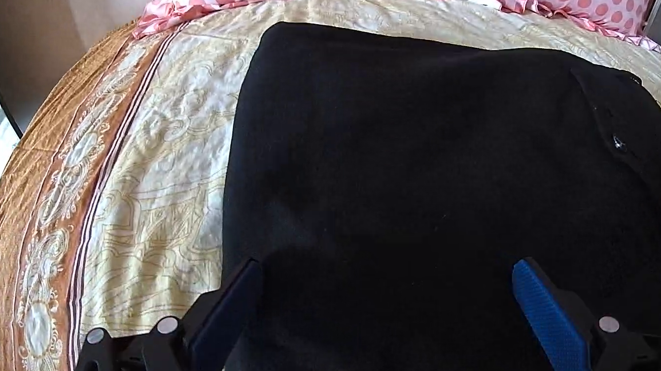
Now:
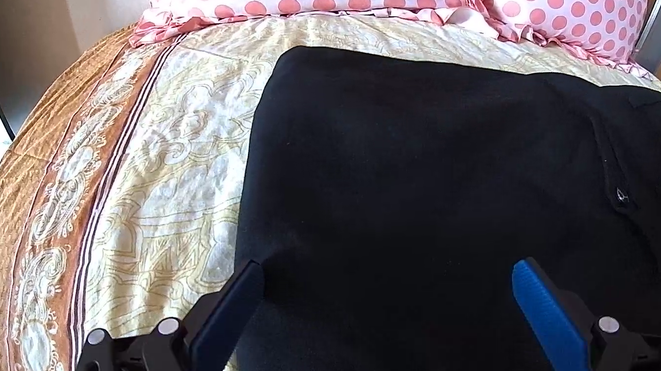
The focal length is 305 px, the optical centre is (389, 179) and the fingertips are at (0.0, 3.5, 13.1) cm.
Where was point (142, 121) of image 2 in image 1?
[144, 104]
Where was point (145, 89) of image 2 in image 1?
[148, 75]
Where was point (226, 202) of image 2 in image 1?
[221, 170]
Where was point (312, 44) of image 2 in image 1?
[311, 20]
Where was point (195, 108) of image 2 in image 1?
[195, 87]
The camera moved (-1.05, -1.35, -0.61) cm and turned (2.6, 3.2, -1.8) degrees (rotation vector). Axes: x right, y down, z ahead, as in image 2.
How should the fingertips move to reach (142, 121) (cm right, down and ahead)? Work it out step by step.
Same point in image 1: (144, 104)
Lens distortion: too large to triangulate
Depth: about 18.2 cm
Right of the camera: about -19.9 cm
Down from the camera: about -4.7 cm
From the fingertips = (right, down, depth) - fingertips = (-19.9, -4.7, 18.2) - (0.0, 3.5, 13.1) = (-19.9, -8.2, 5.1) cm
Between the fingers? no
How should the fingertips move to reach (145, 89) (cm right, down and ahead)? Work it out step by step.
Same point in image 1: (148, 75)
Lens distortion: too large to triangulate
Depth: about 20.7 cm
Right of the camera: about -22.7 cm
Down from the camera: about -8.4 cm
From the fingertips = (right, down, depth) - fingertips = (-22.7, -8.4, 20.7) - (0.0, 3.5, 13.1) = (-22.7, -11.9, 7.6) cm
Between the fingers? no
